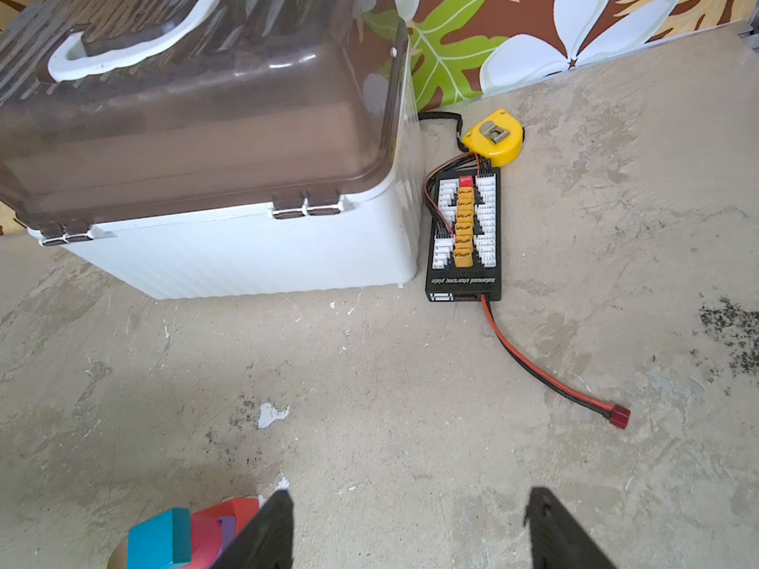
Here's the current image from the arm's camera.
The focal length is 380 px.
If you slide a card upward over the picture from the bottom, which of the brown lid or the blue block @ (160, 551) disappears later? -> the brown lid
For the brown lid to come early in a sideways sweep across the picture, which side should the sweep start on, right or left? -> left
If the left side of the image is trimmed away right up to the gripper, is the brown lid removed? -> yes
